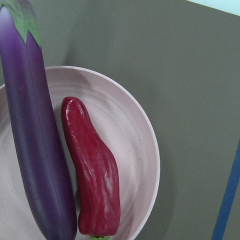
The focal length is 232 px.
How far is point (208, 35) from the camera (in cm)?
26.7
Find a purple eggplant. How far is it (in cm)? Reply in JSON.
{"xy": [33, 140], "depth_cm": 20.4}
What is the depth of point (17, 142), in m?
0.206
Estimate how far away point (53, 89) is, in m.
0.254
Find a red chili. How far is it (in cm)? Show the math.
Position in the image: (93, 175)
Edges: (75, 168), (115, 162)
Apparent size = √((115 - 75)² + (168 - 162)²) = 40 px
Real size ≈ 3.8 cm
Distance from the camera = focal length · real size / apparent size = 232 · 3.8 / 40 = 22.0 cm
